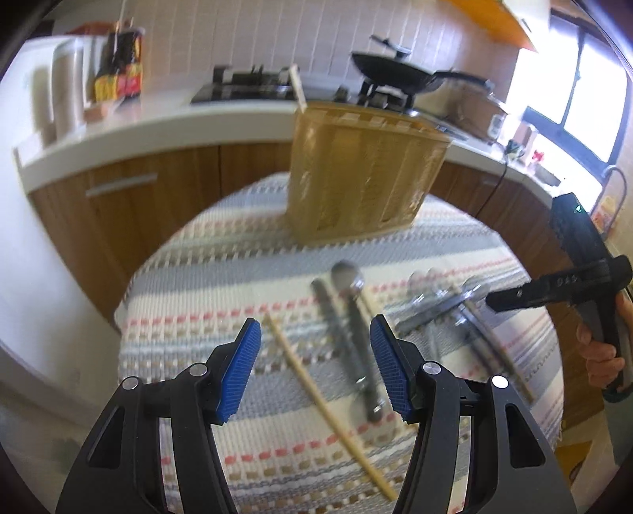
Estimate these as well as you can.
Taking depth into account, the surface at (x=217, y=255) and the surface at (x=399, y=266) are 21 cm apart.
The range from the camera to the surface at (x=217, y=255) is 25 cm.
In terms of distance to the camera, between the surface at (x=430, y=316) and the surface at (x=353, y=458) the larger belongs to the surface at (x=430, y=316).
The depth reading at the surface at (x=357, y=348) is 20 cm.
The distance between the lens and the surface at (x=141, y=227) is 36 cm.
